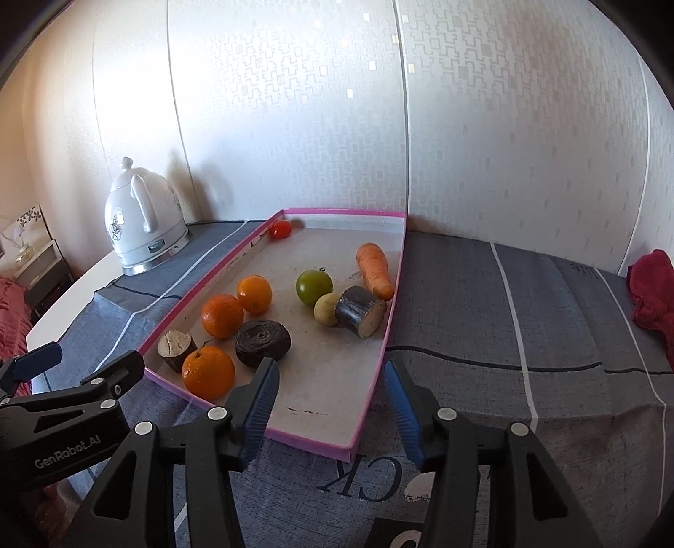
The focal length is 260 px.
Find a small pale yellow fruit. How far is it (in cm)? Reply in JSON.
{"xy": [327, 310], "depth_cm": 20.7}
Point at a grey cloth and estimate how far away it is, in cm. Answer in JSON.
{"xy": [527, 321], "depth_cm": 19.4}
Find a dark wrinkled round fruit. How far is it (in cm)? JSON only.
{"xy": [262, 339], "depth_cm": 18.4}
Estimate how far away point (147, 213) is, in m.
0.282
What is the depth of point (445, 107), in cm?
22.3
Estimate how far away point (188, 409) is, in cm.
16.2
